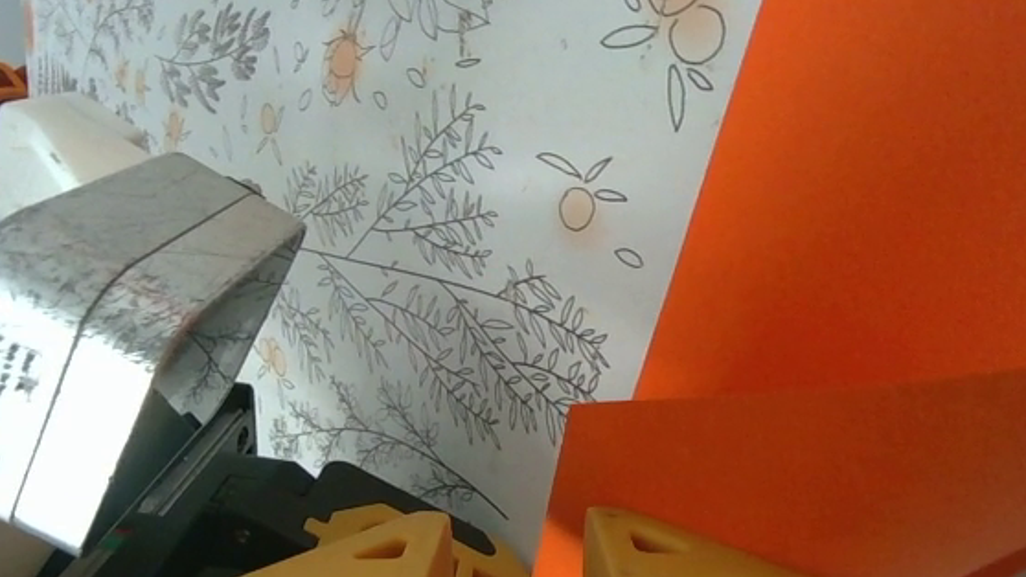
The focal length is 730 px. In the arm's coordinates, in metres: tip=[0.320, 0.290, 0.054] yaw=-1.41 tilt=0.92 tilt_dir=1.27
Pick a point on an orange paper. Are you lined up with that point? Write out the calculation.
Orange paper: at (894, 228)
Going straight down, the gripper lands at: (547, 534)
Gap right in the image ≈ 0.033 m
Gap up in the image ≈ 0.040 m
Image right, in the arm's axes = (cos(yaw), sin(yaw)) = (cos(-1.41), sin(-1.41)) = (0.160, -0.987)
Image up, in the arm's axes = (-sin(yaw), cos(yaw)) = (0.987, 0.160)
Move = gap right * image right + gap up * image up = 0.033 * (0.160, -0.987) + 0.040 * (0.987, 0.160) = (0.045, -0.026) m
Target = tip + move = (0.320, 0.290) + (0.045, -0.026) = (0.365, 0.264) m
Length of the move = sqrt(0.045^2 + (-0.026)^2) = 0.052 m
Lined up (within 0.02 m)? 0.052 >= 0.02, so no
